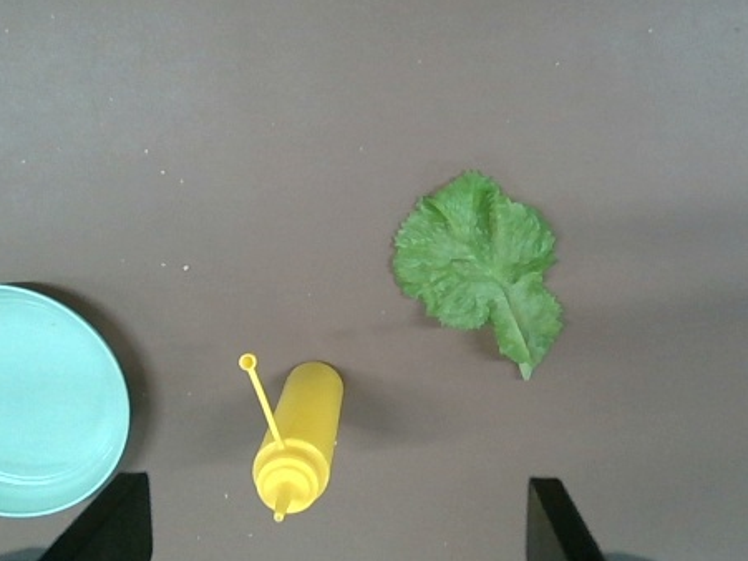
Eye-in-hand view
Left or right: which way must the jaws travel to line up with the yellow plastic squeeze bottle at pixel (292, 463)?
Left

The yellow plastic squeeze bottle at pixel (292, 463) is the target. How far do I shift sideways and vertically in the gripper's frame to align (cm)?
Left by 4.4 cm, down by 8.9 cm

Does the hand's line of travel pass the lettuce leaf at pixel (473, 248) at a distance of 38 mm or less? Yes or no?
No

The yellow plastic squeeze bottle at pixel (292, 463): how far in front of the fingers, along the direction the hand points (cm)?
Approx. 21.2 cm

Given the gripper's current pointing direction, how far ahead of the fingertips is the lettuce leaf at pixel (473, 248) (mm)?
Approx. 338 mm

